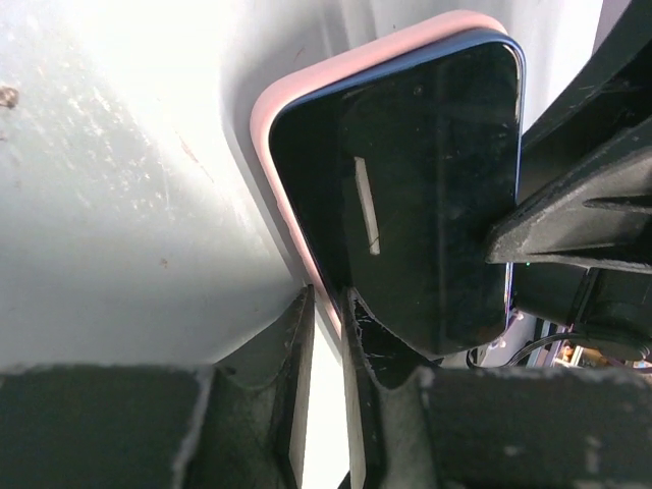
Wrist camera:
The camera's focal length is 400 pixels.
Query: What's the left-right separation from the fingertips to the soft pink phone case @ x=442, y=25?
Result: Right: 3.1 cm
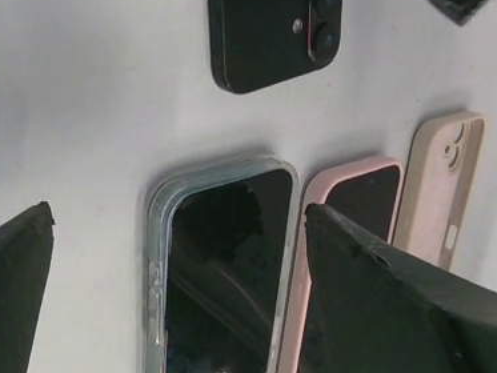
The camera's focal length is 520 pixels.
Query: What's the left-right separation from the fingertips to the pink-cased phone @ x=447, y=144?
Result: Right: 17.8 cm
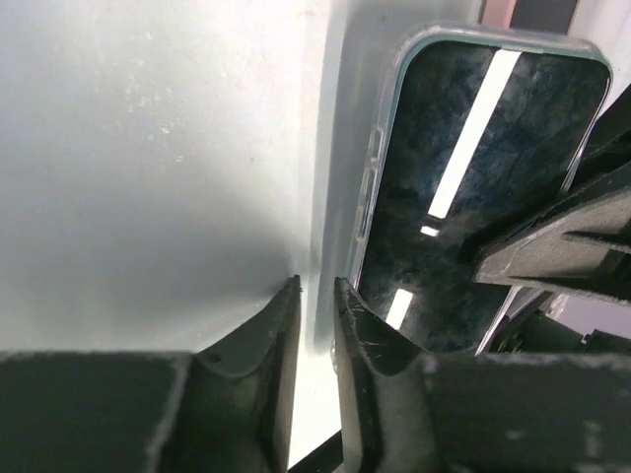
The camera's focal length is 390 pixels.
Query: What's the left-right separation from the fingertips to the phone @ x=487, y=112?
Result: Right: 5.8 cm
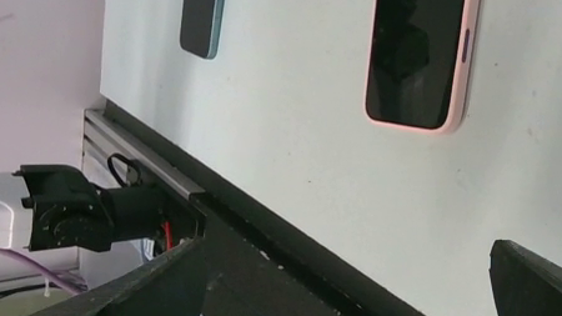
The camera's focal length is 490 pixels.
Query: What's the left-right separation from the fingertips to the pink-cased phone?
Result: Right: 6.4 cm
